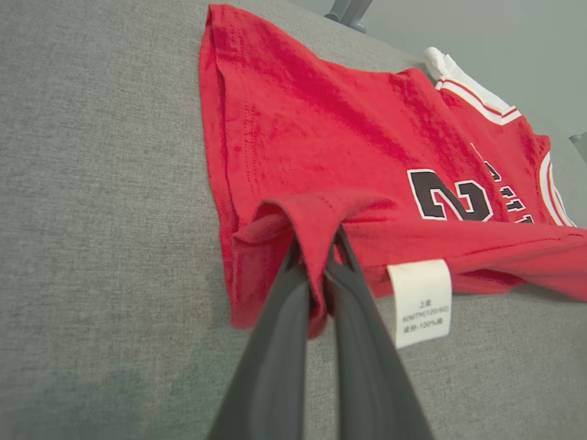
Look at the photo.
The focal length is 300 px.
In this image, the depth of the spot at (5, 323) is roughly 11.4cm.
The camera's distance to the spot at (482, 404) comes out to 18.9cm.
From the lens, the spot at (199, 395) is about 13.1cm away.
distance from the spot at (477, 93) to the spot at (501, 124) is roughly 5.1cm
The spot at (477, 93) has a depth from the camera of 33.3cm.
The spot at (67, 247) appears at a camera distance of 13.1cm.
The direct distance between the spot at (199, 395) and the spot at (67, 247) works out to 8.6cm.
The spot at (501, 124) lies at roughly 34.3cm from the camera.
